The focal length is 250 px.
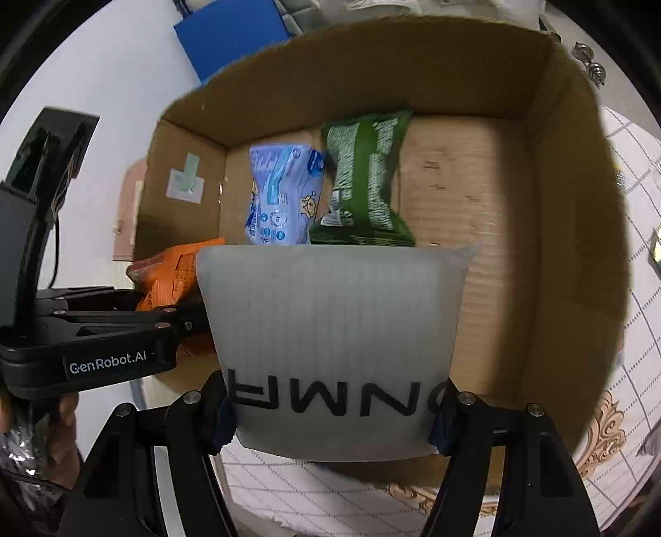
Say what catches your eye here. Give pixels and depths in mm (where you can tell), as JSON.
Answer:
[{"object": "white air-cushion pack", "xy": [330, 338], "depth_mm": 74}, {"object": "patterned white tablecloth", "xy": [632, 330]}, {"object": "blue panel", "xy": [227, 37]}, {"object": "box floor", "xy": [467, 206], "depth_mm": 165}]

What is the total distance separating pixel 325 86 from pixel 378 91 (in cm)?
4.0

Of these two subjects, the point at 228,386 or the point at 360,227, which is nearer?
the point at 228,386

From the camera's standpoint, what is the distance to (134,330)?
0.081m

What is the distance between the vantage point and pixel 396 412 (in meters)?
0.078

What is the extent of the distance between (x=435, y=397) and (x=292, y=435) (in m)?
0.054

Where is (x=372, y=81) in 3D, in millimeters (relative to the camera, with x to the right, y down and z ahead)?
(33, -143, 141)

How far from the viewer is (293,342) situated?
0.248 ft

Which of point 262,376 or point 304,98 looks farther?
point 304,98

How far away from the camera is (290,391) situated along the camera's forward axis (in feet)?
0.259

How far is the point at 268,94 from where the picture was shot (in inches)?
6.29

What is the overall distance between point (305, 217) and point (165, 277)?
0.355 feet

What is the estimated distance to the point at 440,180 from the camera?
17.1 centimetres

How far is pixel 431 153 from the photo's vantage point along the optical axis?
0.171m

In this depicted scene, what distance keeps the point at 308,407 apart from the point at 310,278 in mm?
44

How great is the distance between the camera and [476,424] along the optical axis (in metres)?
0.060

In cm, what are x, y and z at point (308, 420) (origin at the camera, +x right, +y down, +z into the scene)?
(-0.7, 5.0, 8.1)

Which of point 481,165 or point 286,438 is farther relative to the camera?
point 481,165
